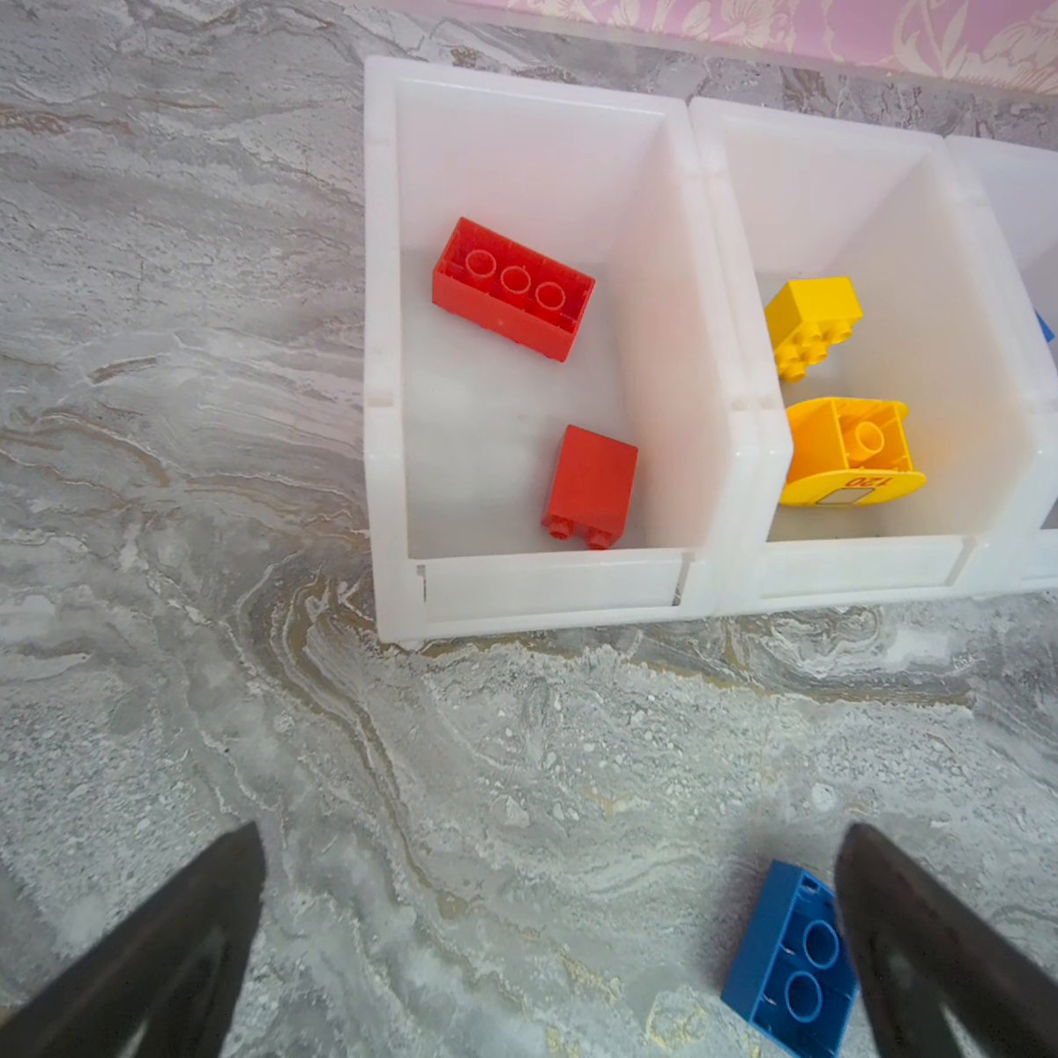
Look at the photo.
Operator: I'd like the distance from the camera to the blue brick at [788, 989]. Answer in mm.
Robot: 199
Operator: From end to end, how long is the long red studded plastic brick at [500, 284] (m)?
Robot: 0.065
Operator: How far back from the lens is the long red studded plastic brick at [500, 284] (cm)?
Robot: 25.4
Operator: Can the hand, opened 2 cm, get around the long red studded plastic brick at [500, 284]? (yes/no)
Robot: no
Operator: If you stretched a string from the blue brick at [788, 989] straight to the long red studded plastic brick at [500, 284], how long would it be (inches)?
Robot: 10.5
